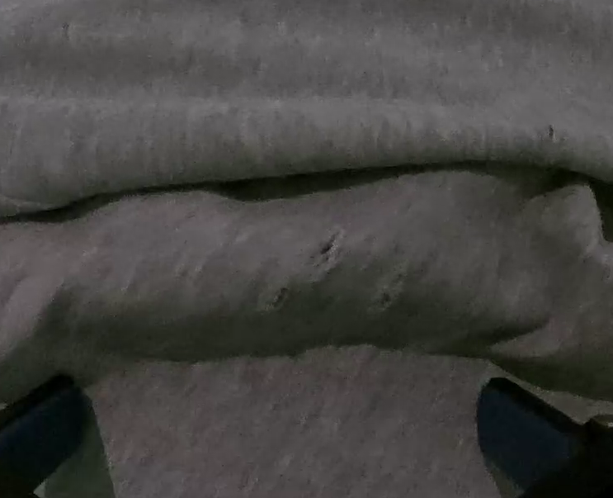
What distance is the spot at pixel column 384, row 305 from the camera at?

I'd estimate 0.132m.

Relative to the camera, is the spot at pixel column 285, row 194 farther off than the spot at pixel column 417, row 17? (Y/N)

N.

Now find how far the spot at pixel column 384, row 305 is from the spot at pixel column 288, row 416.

approx 0.033m

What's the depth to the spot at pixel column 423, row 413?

Somewhere near 0.135m.

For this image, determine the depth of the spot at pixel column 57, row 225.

Close to 0.137m.

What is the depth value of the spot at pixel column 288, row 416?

I'd say 0.133m.

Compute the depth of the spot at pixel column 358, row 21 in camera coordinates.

The depth is 0.165m.

